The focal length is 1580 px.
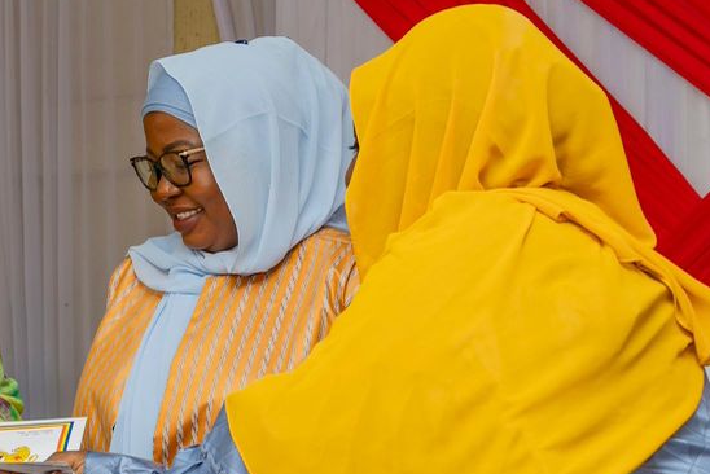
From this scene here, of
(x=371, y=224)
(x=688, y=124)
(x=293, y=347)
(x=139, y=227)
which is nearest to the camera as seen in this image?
(x=371, y=224)

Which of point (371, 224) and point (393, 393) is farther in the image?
point (371, 224)

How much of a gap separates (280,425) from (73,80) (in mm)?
4006

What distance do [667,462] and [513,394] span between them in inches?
8.4

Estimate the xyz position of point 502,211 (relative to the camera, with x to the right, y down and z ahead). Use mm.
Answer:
(145, -25, 1604)

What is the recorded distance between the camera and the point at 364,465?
155 centimetres

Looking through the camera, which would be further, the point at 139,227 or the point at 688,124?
the point at 139,227

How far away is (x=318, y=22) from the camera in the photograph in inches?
172

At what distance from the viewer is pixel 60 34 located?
546 cm

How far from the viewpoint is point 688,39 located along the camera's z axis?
373 cm

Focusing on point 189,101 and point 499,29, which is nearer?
point 499,29

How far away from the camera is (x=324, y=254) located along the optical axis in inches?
93.2

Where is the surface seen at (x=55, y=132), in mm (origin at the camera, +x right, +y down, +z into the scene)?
(-1051, -368, 5497)

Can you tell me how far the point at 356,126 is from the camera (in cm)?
181

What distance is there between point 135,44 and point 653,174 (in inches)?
85.2

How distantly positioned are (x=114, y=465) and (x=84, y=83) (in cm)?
365

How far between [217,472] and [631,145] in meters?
2.31

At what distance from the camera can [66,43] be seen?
5456 millimetres

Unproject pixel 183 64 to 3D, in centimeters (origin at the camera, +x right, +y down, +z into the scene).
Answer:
(-26, -27, 242)

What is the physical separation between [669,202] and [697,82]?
283 millimetres

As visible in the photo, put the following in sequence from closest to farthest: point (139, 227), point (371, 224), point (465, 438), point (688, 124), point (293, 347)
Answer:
point (465, 438) < point (371, 224) < point (293, 347) < point (688, 124) < point (139, 227)

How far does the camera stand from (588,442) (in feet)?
5.07

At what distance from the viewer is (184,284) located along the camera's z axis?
2.44 metres
